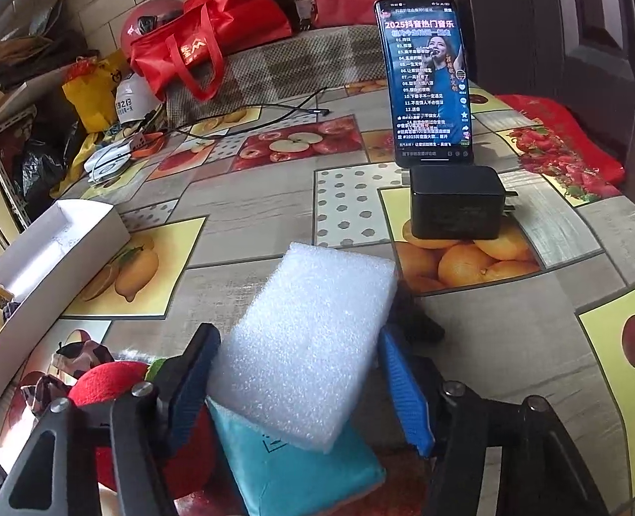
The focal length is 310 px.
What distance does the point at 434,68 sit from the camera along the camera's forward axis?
0.699 feet

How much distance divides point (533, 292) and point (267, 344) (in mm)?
156

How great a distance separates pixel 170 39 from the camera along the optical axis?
534mm

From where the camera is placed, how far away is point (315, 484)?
0.275 feet

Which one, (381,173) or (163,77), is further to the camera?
(163,77)

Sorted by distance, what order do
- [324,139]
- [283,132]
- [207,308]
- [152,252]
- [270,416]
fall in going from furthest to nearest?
[283,132], [324,139], [152,252], [207,308], [270,416]

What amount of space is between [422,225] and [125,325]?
0.229 meters

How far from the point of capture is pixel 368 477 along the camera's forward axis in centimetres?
8.4

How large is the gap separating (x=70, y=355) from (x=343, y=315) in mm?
143

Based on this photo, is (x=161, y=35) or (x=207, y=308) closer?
(x=207, y=308)

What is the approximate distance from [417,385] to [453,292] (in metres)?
0.103

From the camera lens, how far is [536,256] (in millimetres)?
168

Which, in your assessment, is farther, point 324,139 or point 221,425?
point 324,139

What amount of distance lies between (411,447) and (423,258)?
4.70 inches

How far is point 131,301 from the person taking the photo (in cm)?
21.3

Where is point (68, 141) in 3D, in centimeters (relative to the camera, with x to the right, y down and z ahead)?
(-85.8, -40.1, 73.6)

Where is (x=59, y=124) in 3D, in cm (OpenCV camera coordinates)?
(-102.3, -52.9, 80.1)

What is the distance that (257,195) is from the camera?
292 millimetres

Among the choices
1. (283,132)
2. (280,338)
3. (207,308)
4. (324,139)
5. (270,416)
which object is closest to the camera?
(270,416)

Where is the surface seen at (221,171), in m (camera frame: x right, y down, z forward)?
(-0.118, -0.107, 0.355)

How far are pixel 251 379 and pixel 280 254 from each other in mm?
129

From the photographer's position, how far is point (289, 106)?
0.469m

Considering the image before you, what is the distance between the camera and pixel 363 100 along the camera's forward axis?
0.443 m
